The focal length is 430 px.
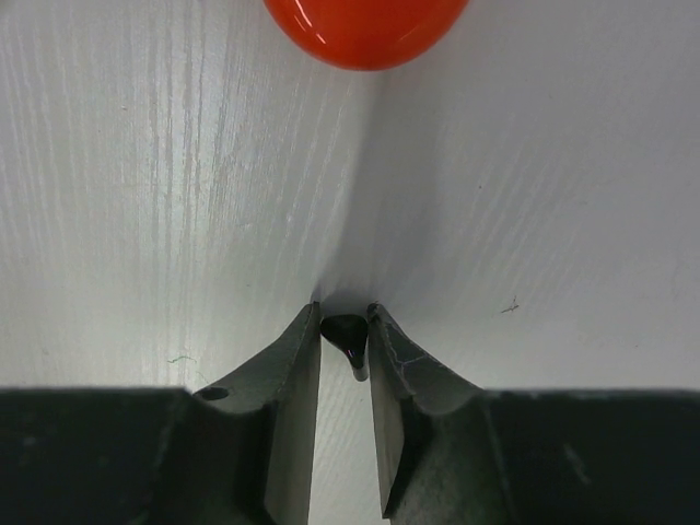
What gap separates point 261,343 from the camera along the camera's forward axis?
0.160 meters

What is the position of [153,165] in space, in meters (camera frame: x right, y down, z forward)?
(-0.058, -0.029, 0.125)

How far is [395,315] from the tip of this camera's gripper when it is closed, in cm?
1.8

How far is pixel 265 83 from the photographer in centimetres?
11.4

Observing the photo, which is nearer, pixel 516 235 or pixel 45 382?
pixel 516 235

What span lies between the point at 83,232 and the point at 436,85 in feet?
0.385

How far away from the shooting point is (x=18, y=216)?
133 millimetres

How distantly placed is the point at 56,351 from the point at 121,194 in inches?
3.03

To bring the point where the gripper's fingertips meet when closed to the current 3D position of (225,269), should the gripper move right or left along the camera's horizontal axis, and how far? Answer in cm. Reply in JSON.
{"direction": "left", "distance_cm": 4.0}

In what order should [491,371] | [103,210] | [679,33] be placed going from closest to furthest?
[679,33], [103,210], [491,371]

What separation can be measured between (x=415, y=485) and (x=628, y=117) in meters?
0.114

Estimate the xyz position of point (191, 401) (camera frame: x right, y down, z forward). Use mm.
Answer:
(-13, 11, 34)

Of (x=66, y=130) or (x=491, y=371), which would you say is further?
(x=491, y=371)

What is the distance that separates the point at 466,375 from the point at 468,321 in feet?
0.089

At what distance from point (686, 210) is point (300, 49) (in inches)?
4.95

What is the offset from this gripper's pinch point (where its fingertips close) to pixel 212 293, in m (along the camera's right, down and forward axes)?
(-0.046, -0.007, -0.001)

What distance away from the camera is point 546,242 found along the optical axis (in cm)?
13.7

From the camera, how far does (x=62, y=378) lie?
6.68 inches

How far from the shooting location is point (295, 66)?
11.1 centimetres

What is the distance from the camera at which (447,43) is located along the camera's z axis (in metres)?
0.108

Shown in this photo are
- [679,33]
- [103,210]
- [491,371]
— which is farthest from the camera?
[491,371]

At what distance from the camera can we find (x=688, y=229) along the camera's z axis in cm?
13.5

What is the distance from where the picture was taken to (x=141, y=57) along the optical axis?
4.35 inches

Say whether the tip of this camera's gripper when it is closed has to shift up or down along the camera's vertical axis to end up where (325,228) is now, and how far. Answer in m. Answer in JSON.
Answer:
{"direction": "up", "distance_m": 0.028}

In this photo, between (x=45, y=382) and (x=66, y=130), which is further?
(x=45, y=382)

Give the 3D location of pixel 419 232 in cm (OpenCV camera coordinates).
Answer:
(2.2, -1.0, 13.6)
